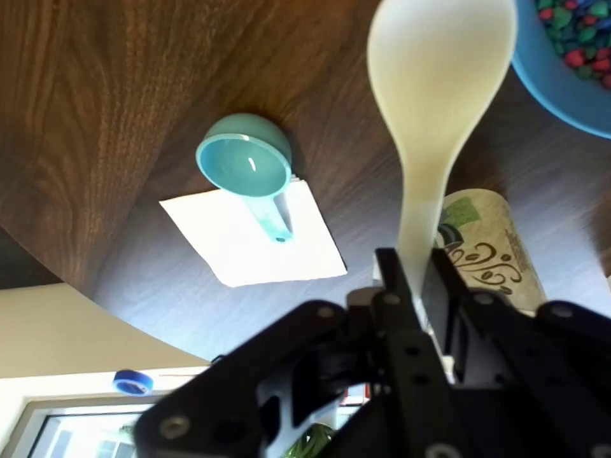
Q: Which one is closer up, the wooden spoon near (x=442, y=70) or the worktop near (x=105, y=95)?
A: wooden spoon
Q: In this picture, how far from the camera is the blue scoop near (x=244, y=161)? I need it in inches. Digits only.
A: 12.8
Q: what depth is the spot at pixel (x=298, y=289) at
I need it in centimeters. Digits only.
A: 46.8
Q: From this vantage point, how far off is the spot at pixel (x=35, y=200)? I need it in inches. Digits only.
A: 16.2
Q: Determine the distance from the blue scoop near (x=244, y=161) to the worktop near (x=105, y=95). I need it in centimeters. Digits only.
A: 10.1
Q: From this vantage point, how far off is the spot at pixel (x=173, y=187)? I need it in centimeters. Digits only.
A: 37.9
